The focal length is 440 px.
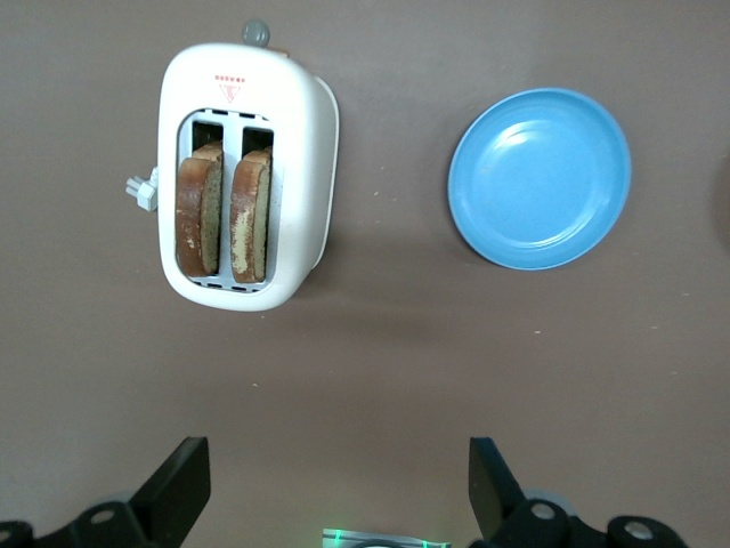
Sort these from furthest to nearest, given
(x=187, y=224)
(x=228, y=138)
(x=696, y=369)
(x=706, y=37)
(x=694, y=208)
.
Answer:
1. (x=696, y=369)
2. (x=694, y=208)
3. (x=706, y=37)
4. (x=228, y=138)
5. (x=187, y=224)

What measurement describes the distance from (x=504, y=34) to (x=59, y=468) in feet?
2.732

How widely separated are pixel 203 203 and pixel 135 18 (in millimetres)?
294

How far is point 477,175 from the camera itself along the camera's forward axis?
1.639 feet

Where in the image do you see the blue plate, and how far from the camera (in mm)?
[540, 176], 499 mm

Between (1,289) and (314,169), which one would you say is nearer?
(314,169)

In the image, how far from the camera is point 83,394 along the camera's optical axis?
0.613 meters

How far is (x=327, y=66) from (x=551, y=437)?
55.3cm

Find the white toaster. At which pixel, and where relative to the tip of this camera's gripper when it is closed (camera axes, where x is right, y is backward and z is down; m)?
(302, 127), offset (-0.042, -0.188, -0.183)

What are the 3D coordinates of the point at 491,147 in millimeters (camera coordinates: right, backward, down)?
(136, -491, -146)

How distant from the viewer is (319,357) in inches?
22.97

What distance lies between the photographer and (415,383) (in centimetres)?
58.8

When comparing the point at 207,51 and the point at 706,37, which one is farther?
the point at 706,37

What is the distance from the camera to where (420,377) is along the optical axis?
1.922ft

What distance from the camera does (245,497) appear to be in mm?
653

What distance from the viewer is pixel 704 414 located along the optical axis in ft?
1.923

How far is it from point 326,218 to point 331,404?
260 millimetres

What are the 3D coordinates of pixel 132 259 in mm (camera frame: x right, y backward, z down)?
(-298, -555, -24)

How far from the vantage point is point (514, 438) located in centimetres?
60.7
